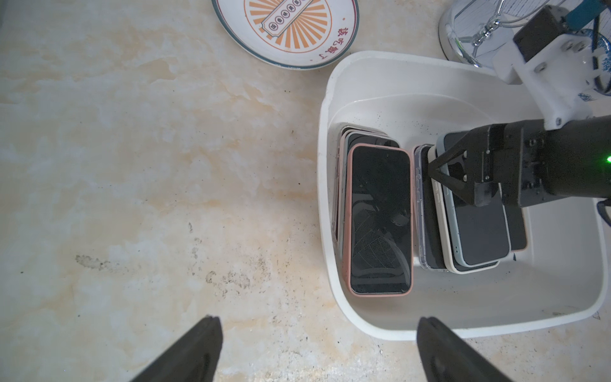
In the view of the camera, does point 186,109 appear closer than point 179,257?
No

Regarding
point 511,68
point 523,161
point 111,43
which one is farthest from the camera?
point 111,43

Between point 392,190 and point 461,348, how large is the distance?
0.167 m

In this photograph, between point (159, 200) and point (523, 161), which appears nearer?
point (523, 161)

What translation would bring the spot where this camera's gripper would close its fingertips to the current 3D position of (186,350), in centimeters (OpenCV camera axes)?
(-4.2, -0.5, -2.5)

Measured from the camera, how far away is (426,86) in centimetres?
27.2

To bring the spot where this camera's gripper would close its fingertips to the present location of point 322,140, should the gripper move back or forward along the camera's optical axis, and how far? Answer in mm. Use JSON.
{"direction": "forward", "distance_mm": 103}

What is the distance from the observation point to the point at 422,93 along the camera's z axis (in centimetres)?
28.4

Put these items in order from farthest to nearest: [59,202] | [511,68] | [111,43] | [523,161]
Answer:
[111,43] > [59,202] > [511,68] > [523,161]

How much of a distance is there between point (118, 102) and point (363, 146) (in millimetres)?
277

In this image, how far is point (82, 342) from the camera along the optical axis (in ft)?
0.657

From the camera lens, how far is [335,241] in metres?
0.227

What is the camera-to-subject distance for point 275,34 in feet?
0.956

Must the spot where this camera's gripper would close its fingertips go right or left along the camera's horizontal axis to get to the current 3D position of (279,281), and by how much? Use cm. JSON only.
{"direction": "left", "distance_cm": 3.8}

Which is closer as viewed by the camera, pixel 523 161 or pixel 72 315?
pixel 523 161

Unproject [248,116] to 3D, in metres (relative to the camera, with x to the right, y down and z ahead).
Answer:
(-0.081, -0.100, 0.270)

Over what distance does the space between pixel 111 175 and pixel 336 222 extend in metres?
0.245

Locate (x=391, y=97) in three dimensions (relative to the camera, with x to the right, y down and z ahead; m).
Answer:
(0.107, -0.130, 0.287)

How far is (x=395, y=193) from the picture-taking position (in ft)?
0.737

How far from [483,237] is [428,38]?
315 millimetres

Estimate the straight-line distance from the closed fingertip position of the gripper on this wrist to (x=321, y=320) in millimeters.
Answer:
174

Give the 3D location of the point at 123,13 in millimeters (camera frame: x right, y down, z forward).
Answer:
(-227, -212, 258)

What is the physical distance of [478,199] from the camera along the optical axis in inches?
7.49

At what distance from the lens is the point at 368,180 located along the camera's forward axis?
0.218m

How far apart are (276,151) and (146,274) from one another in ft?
0.614

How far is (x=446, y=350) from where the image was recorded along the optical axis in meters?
0.072

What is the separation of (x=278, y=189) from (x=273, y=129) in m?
0.074
